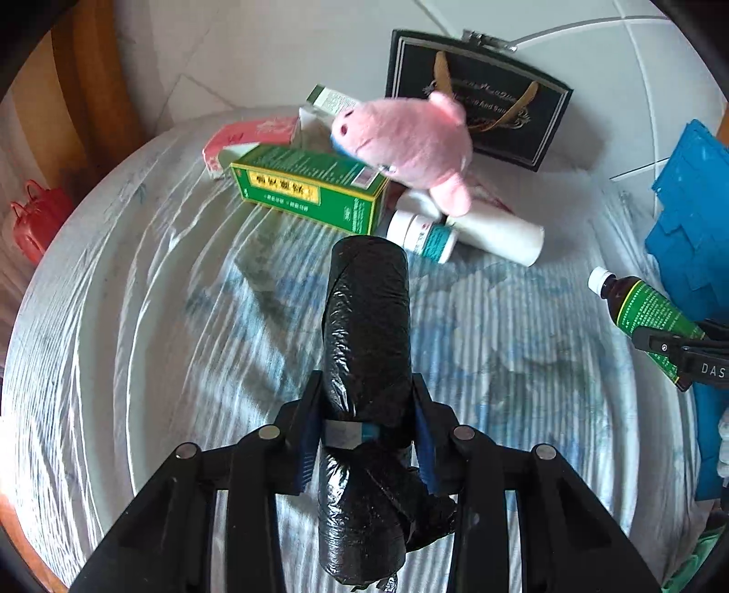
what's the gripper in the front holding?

it's holding a long roll-shaped thing wrapped in shiny black plastic.

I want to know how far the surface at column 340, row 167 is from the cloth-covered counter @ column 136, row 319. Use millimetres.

260 millimetres

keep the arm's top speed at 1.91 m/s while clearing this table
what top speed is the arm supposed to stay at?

1.91 m/s

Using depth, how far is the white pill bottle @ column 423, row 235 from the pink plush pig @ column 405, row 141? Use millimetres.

95 millimetres

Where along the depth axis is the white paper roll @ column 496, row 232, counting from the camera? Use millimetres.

256 millimetres

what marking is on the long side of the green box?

a yellow panel with dark characters

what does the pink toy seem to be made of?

soft plush fabric

